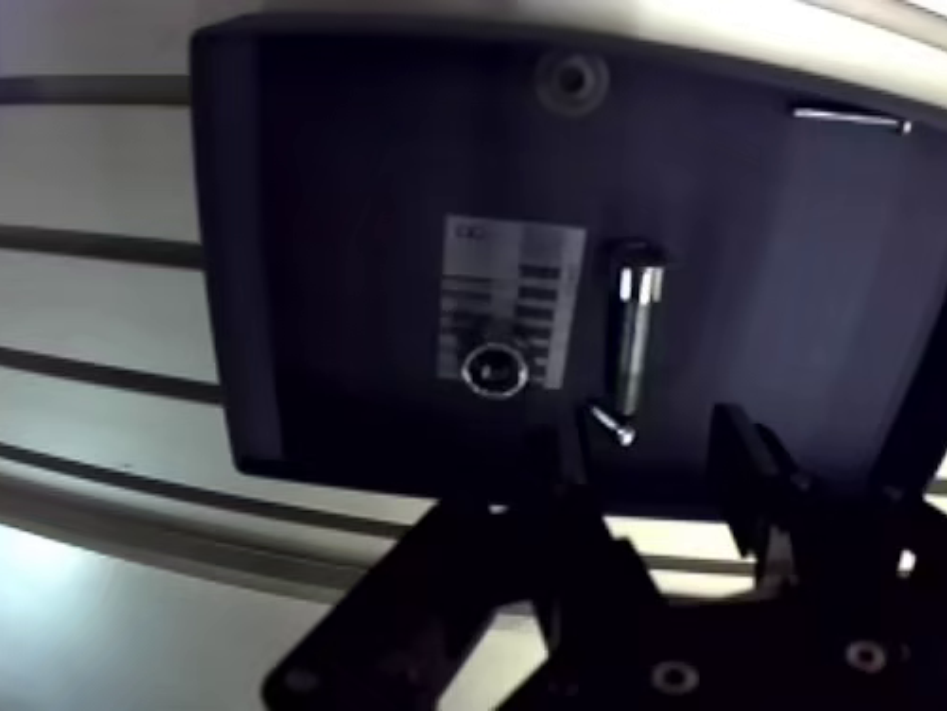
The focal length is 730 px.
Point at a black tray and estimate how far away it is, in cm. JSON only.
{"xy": [329, 207], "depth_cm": 18.2}
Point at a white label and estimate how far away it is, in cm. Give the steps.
Location: (509, 303)
Edges: (440, 297), (574, 308)
Apparent size = √((574 − 440)² + (308 − 297)²) = 134 px
Real size ≈ 3.6 cm
Distance = focal length × real size / apparent size = 730 × 3.6 / 134 = 19.6 cm
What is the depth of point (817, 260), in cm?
18.6
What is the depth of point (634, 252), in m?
0.183
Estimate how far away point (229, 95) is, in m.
0.143
